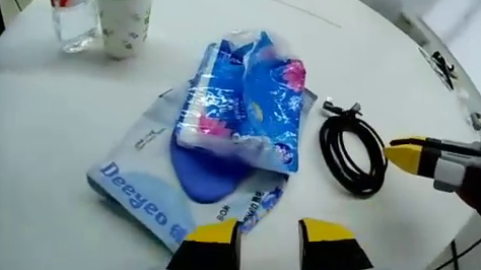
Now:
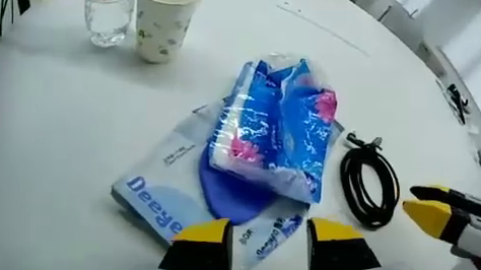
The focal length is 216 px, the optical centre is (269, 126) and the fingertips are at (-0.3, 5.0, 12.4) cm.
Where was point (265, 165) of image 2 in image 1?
[230, 136]
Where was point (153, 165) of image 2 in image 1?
[125, 151]
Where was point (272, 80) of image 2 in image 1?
[236, 57]
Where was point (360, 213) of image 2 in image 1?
[347, 181]
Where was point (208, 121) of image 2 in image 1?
[176, 103]
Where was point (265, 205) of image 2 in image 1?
[241, 180]
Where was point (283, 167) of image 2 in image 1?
[248, 136]
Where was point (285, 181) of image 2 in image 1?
[253, 150]
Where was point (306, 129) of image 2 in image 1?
[276, 100]
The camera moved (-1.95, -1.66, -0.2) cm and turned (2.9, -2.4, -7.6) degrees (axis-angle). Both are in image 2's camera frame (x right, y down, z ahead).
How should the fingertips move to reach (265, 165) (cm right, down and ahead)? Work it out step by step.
Match in image 1: (230, 136)
Lens distortion: small
Without the rotation = (230, 136) rotated by (-2.9, 2.4, 7.6) degrees = (237, 142)
Shift in x = 237 - 265 = -28 px
Pixels from centre = 237 - 269 = -32 px
Depth = (focal length * move right - pixels from centre * move ahead) / shift = (216 * (-1.95) - (-32) * (-0.2)) / (-28) = (-421.2 - 6.4) / (-28) = -427.6 / (-28) = 15.3 cm
Right of the camera = (x - centre x) * depth / focal length = (265 - 269) * 15.3 / 216 = -0.3 cm
Down from the camera = (y - centre y) * depth / focal length = (165 - 126) * 15.3 / 216 = 2.8 cm
Offset = (right, down, depth) - fingertips = (-0.3, 2.8, 15.3) - (-0.3, 5.0, 12.4) = (0.0, -2.2, 2.9) cm
Between the fingers? no
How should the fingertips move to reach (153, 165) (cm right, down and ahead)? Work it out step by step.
Match in image 1: (125, 151)
Lens distortion: too large to triangulate
Depth by eye ~ 13.9 cm
Right of the camera ~ -8.5 cm
Down from the camera ~ 2.8 cm
Offset = (right, down, depth) - fingertips = (-8.5, 2.8, 13.9) - (-0.3, 5.0, 12.4) = (-8.2, -2.2, 1.5) cm
Between the fingers? no
